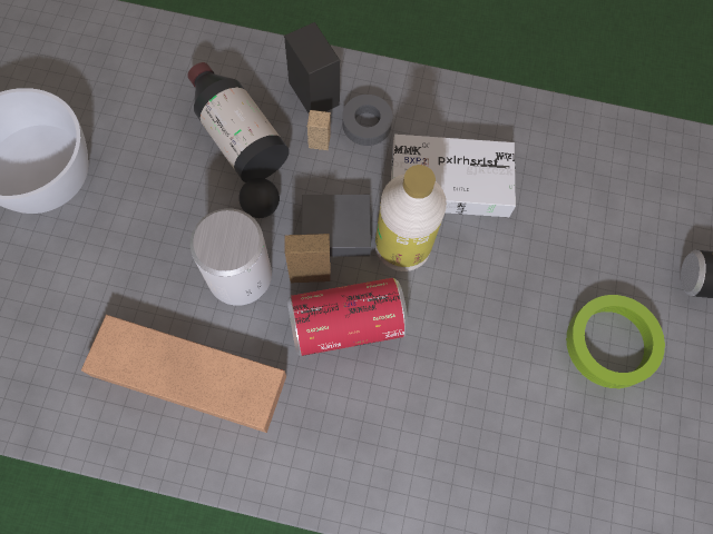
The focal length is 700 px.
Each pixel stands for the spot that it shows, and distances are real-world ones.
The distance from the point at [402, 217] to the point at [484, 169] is 180 millimeters.
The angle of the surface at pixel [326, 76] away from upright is 0 deg.
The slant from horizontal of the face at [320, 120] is 1 deg.
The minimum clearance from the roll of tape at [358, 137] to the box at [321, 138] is 18 millimeters.
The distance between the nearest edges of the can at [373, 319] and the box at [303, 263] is 21 millimeters.
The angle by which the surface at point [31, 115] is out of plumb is 13 deg.
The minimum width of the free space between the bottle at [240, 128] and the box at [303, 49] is 56 millimeters.
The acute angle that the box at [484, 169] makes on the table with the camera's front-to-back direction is 89 deg.
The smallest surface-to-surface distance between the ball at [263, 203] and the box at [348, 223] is 26 millimeters.
